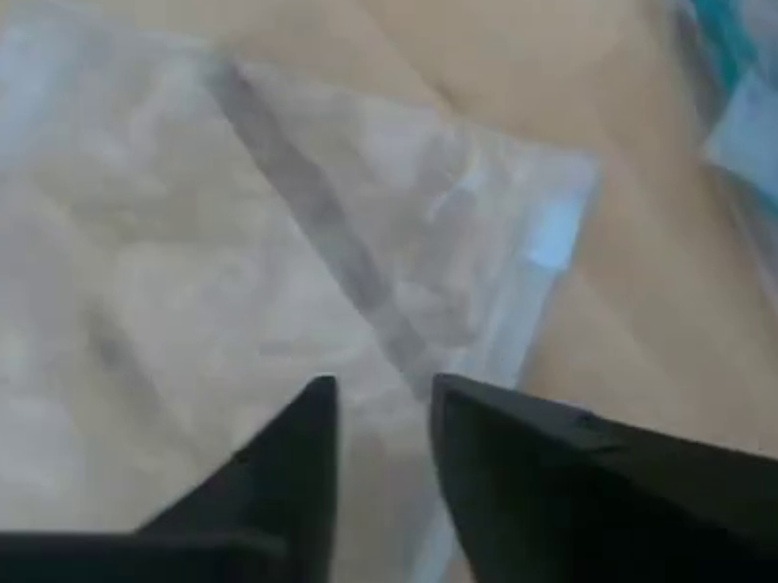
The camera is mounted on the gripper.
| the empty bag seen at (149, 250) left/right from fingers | left 5.3 centimeters |
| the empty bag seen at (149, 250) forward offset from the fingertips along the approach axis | 4.8 centimeters |
